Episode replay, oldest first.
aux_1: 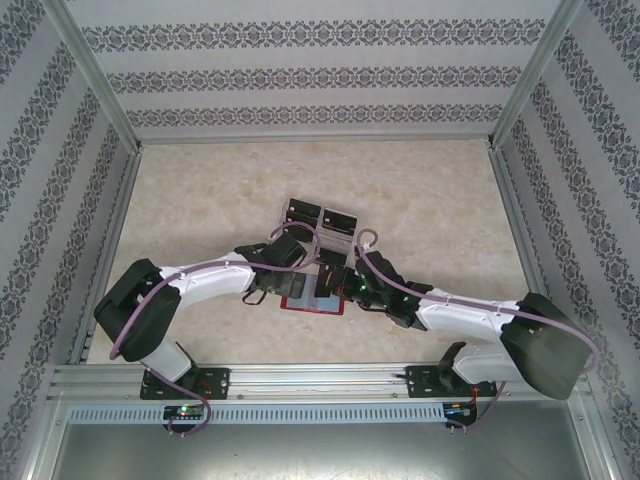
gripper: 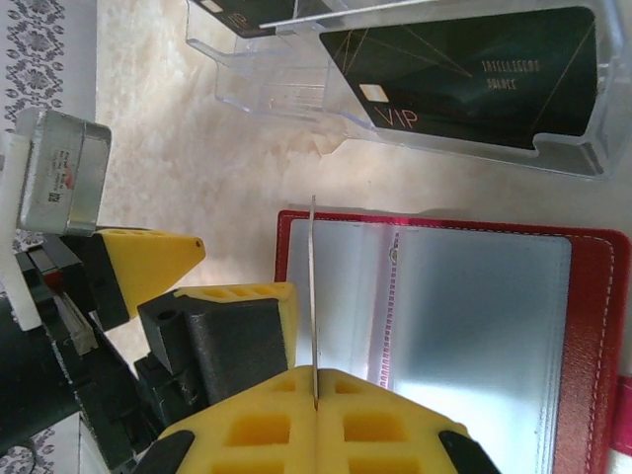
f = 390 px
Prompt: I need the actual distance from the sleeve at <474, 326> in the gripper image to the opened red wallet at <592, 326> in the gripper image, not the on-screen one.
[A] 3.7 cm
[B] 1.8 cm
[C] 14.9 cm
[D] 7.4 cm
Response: [A]

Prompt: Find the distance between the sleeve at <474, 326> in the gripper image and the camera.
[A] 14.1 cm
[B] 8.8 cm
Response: [A]

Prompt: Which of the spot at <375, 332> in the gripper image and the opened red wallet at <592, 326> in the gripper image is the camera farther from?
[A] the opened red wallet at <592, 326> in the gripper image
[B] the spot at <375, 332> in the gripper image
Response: [B]

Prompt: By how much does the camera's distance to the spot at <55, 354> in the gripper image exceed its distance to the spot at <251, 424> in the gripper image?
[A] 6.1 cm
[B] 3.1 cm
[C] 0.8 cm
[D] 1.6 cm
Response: [A]

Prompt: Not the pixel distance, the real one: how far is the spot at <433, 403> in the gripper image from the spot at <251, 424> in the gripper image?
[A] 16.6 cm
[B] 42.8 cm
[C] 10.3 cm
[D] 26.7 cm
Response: [C]

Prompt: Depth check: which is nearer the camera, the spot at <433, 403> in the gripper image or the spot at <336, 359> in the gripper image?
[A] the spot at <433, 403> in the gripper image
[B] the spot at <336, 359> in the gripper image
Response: [A]

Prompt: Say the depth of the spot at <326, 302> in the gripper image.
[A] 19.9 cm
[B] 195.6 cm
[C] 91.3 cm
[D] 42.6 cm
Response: [A]

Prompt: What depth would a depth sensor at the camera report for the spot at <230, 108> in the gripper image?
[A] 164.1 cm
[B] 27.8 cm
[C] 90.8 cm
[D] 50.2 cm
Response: [B]

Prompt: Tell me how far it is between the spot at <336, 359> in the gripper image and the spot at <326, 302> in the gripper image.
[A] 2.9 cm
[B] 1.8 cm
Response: [A]

